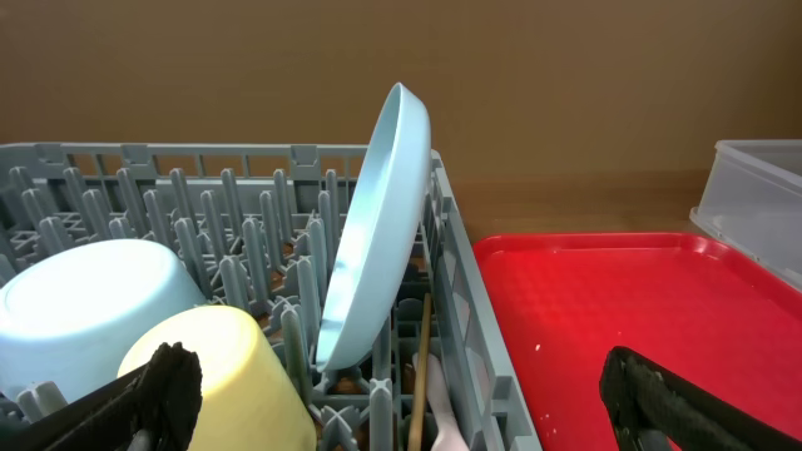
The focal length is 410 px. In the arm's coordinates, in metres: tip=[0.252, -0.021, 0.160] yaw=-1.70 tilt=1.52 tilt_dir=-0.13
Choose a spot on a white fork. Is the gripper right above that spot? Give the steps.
White fork: at (441, 401)
Where the gripper would land: below the image
Offset right in the image ≈ 0.029 m
Offset up in the image ≈ 0.098 m
Image right, in the arm's axes = (cos(yaw), sin(yaw)) = (cos(-1.70), sin(-1.70)) = (-0.129, -0.992)
Image up, in the arm's axes = (-sin(yaw), cos(yaw)) = (0.992, -0.129)
Move = offset right × image right + offset up × image up = 0.029 × (-0.129, -0.992) + 0.098 × (0.992, -0.129) = (0.093, -0.041) m
Target = tip + move = (0.252, -0.021) + (0.093, -0.041) = (0.345, -0.062) m
Distance to move = √(0.093² + (-0.041)²) = 0.102 m
Lined up (within 0.02 m)? 0.102 ≥ 0.02, so no
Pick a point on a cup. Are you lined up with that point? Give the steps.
Cup: at (214, 375)
Where the gripper would land: below the image
Offset right in the image ≈ -0.070 m
Offset up in the image ≈ 0.042 m
Image right, in the arm's axes = (cos(yaw), sin(yaw)) = (cos(-1.70), sin(-1.70)) = (-0.129, -0.992)
Image up, in the arm's axes = (-sin(yaw), cos(yaw)) = (0.992, -0.129)
Move = offset right × image right + offset up × image up = -0.070 × (-0.129, -0.992) + 0.042 × (0.992, -0.129) = (0.051, 0.064) m
Target = tip + move = (0.252, -0.021) + (0.051, 0.064) = (0.303, 0.043) m
Distance to move = √(0.051² + 0.064²) = 0.082 m
Lined up (within 0.02 m)? 0.082 ≥ 0.02, so no
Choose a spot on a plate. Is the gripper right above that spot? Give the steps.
Plate: at (375, 226)
Where the gripper would land: below the image
Offset right in the image ≈ -0.010 m
Offset up in the image ≈ 0.086 m
Image right, in the arm's axes = (cos(yaw), sin(yaw)) = (cos(-1.70), sin(-1.70)) = (-0.129, -0.992)
Image up, in the arm's axes = (-sin(yaw), cos(yaw)) = (0.992, -0.129)
Move = offset right × image right + offset up × image up = -0.010 × (-0.129, -0.992) + 0.086 × (0.992, -0.129) = (0.087, -0.001) m
Target = tip + move = (0.252, -0.021) + (0.087, -0.001) = (0.339, -0.022) m
Distance to move = √(0.087² + (-0.001)²) = 0.087 m
Lined up (within 0.02 m)? 0.087 ≥ 0.02, so no
